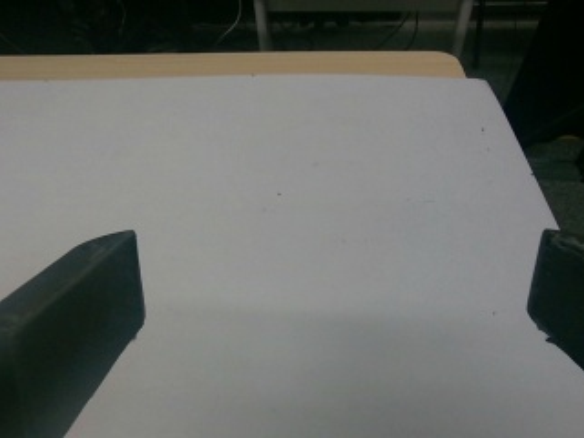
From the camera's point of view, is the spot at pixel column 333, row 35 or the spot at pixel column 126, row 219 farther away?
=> the spot at pixel column 333, row 35
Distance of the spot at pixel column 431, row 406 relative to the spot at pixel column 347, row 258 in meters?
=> approximately 0.080 m
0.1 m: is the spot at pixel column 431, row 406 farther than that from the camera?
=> yep
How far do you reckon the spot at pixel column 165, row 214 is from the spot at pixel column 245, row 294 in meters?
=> approximately 0.079 m
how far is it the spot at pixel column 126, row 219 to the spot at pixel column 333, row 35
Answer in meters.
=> approximately 1.781 m
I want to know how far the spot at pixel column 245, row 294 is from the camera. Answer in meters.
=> approximately 0.199 m
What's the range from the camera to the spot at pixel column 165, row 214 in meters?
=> approximately 0.241 m
